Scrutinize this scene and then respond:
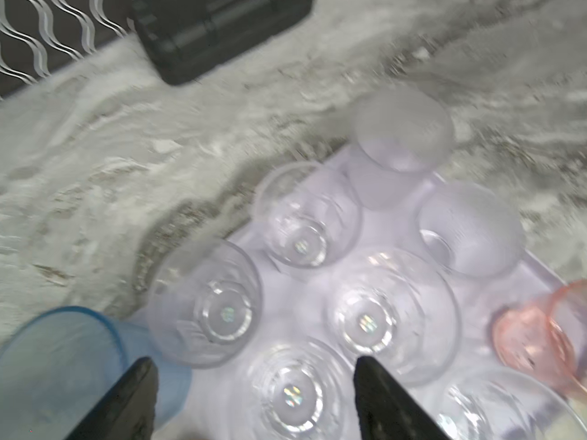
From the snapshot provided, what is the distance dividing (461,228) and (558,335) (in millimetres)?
107

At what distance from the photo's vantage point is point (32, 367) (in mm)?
155

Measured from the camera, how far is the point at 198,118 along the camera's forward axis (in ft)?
1.256

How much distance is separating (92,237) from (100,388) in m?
0.212

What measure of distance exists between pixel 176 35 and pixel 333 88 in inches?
8.17

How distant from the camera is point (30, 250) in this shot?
315 mm

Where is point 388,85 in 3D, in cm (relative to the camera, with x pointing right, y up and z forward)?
(11.8, 16.3, 39.8)

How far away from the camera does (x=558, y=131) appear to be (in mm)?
371

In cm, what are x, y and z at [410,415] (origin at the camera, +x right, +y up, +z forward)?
(2.5, -4.1, 7.4)

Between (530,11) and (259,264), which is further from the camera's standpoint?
(530,11)

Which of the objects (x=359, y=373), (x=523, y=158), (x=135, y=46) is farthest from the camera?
(x=135, y=46)

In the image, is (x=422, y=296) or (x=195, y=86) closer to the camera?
(x=422, y=296)

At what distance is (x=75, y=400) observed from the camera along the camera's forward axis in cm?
16.0

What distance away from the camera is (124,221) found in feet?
1.081

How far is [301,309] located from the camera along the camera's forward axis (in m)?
0.298

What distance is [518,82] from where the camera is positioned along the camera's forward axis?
1.300 ft

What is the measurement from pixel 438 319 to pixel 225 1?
0.412 meters
